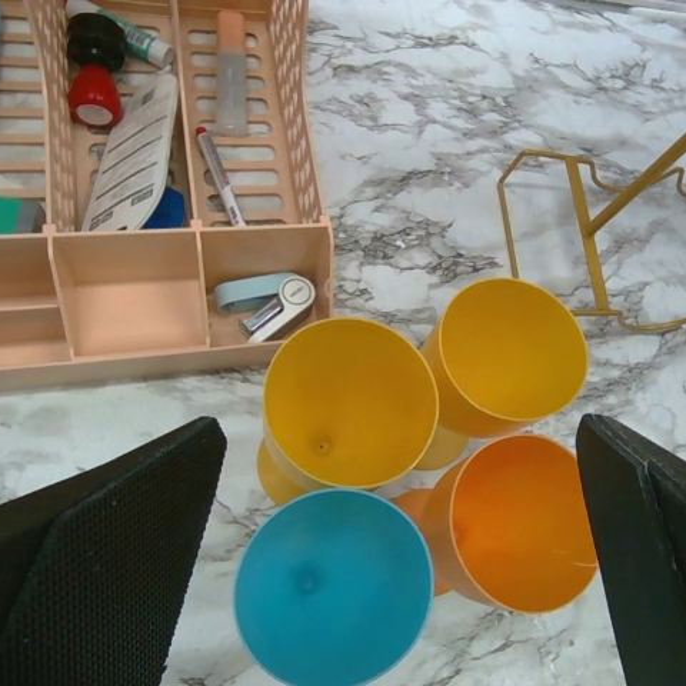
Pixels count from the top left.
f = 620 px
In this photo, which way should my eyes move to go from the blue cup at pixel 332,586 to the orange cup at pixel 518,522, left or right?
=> right
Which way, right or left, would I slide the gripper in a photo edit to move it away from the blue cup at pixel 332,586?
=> right
